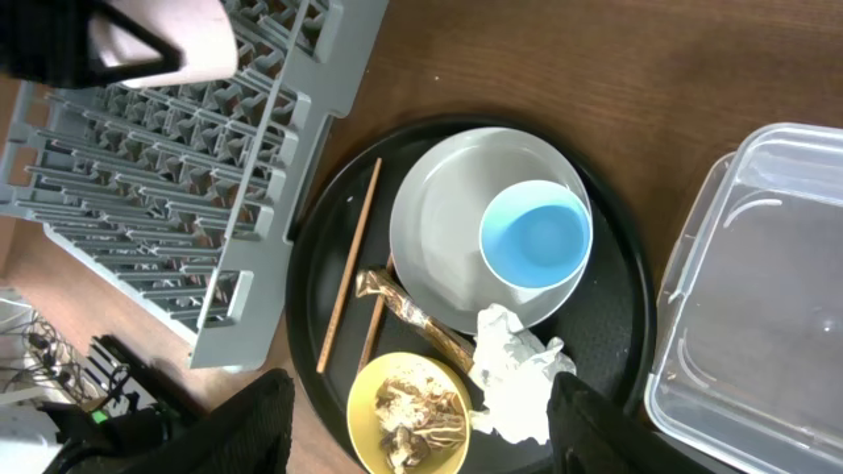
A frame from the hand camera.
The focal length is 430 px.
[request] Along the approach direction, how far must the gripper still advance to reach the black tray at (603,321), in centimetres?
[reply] Still 22.1 centimetres.
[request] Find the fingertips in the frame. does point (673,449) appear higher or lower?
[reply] Point (673,449) is lower in the frame.
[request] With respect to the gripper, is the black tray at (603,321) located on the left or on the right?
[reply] Going by the photo, right.
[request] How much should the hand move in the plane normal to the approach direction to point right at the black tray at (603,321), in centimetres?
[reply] It's 15.3 centimetres right and 14.1 centimetres down.
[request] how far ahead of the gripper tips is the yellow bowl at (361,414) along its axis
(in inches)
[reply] It's 8.9 inches.
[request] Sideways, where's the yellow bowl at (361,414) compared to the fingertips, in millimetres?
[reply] 55 millimetres left or so.
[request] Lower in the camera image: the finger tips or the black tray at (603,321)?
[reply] The finger tips are lower in the camera image.
